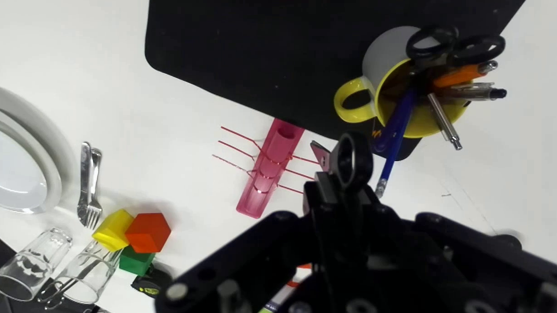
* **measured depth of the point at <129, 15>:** 37.0 cm
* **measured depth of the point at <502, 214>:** 45.6 cm
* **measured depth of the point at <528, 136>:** 38.7 cm
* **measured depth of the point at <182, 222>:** 56.4 cm
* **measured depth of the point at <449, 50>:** 24.4 cm
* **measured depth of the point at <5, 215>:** 62.5 cm
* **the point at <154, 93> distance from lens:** 42.4 cm
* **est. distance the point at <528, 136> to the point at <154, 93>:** 48.2 cm
